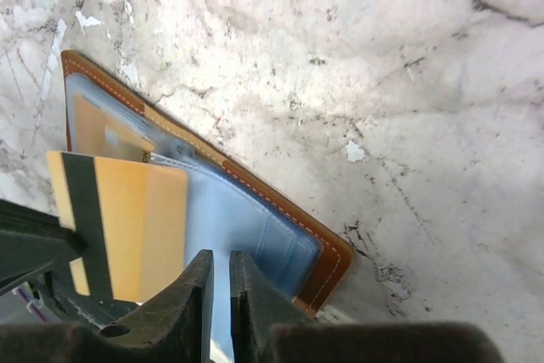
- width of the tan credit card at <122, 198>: 0.054 metres
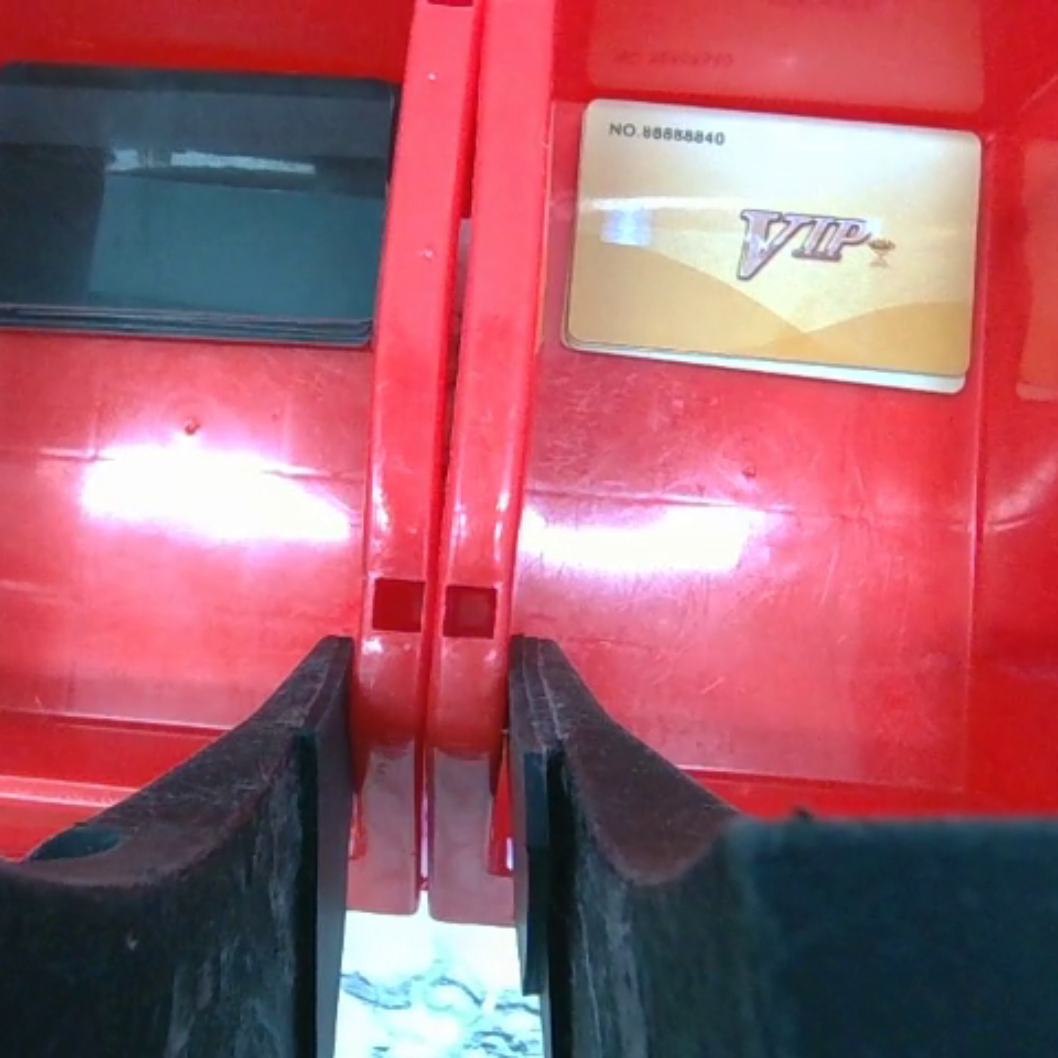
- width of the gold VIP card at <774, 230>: 0.057 metres
